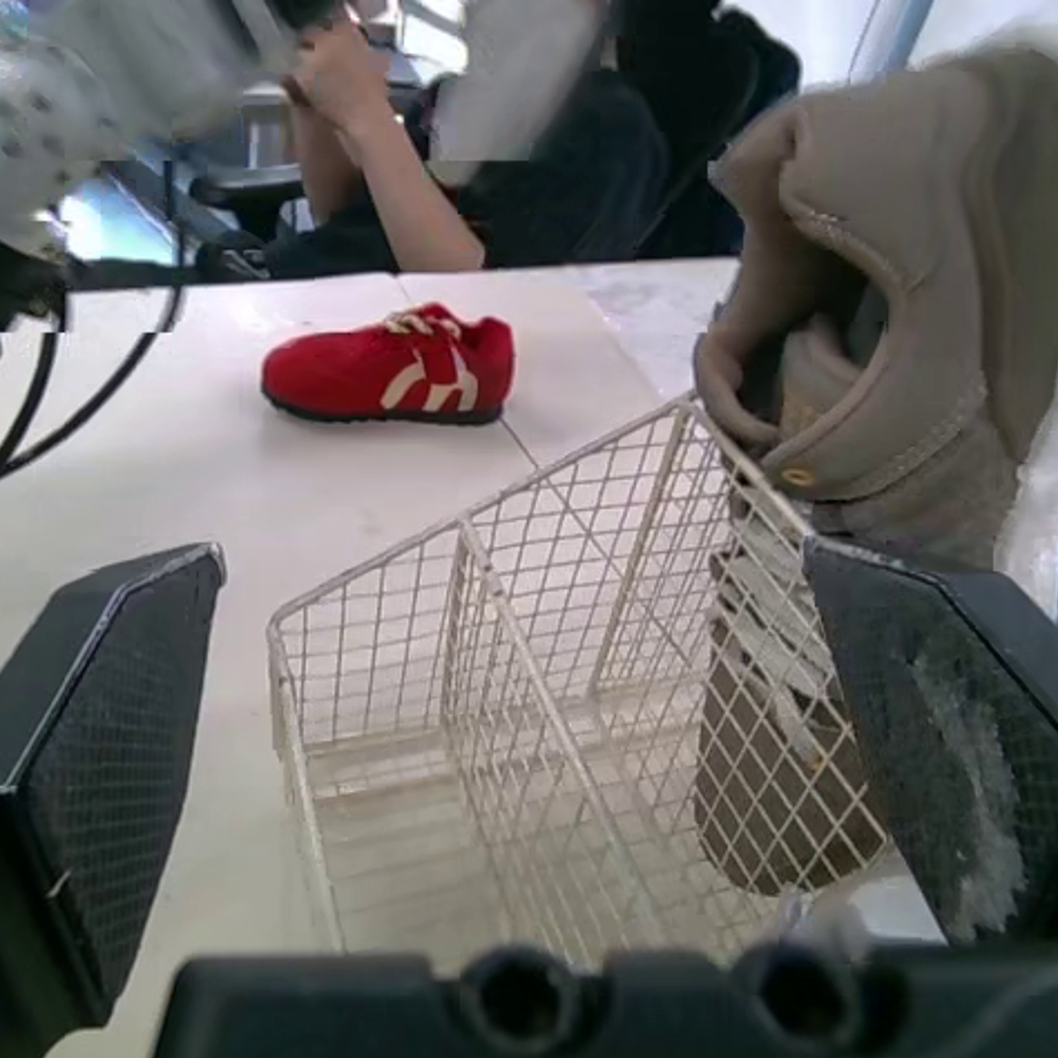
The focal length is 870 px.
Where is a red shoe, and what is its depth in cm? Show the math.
Location: (425, 367)
Opposite edges: (267, 359), (512, 366)
Apparent size = sqrt((512 - 267)**2 + (366 - 359)**2) = 245 px
Physical size ~ 15.9 cm
Depth = focal length * physical size / apparent size = 870 * 15.9 / 245 = 56.5 cm
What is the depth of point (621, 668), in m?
0.434
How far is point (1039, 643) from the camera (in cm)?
6.8
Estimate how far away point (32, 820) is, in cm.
6.0
